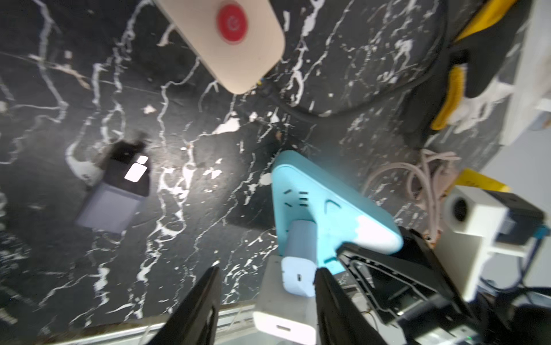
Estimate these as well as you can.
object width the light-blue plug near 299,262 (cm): 2.5
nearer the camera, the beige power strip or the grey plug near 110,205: beige power strip
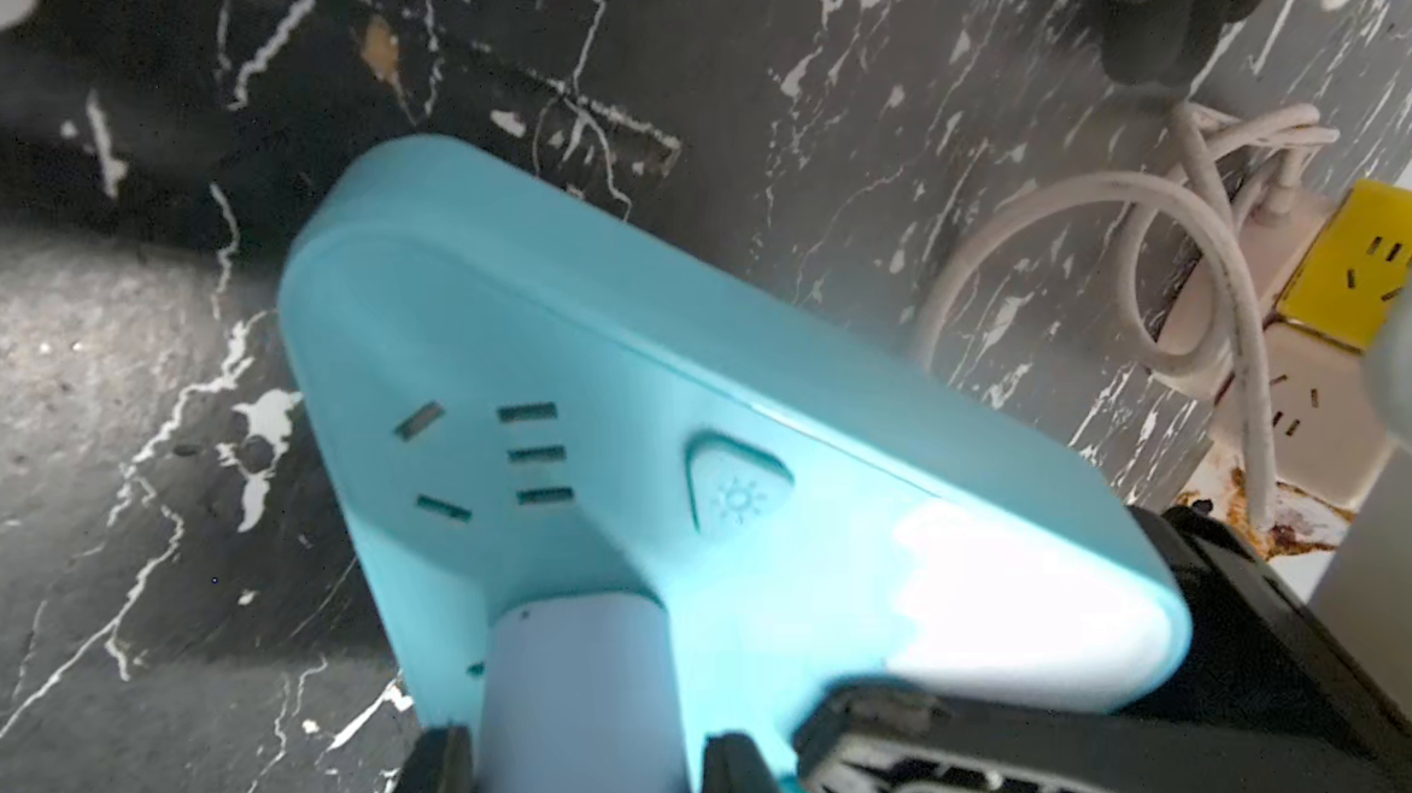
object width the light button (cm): 1.1
